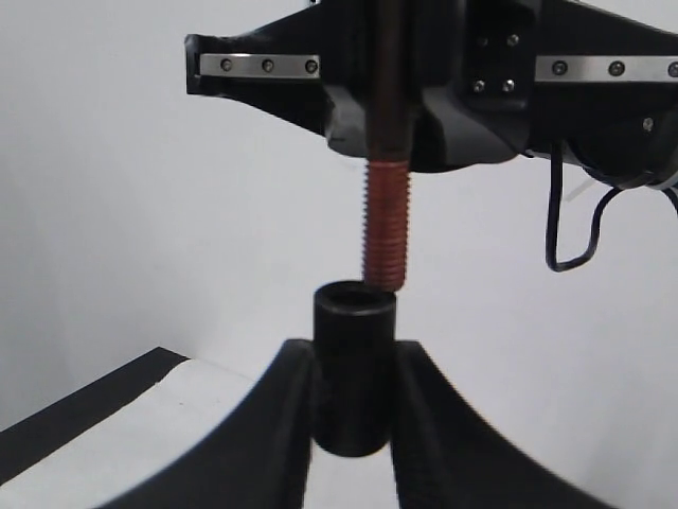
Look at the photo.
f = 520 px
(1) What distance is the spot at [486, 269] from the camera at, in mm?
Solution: The depth is 638 millimeters.
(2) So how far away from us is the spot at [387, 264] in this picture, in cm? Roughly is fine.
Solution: Around 11 centimeters.
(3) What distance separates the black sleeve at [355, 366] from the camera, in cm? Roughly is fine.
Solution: It's about 10 centimeters away.
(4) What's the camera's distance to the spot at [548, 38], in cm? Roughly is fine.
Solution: 16 centimeters or so.
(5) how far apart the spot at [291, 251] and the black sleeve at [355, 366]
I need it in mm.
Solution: The distance is about 627 millimeters.
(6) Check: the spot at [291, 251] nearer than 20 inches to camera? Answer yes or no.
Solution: No.
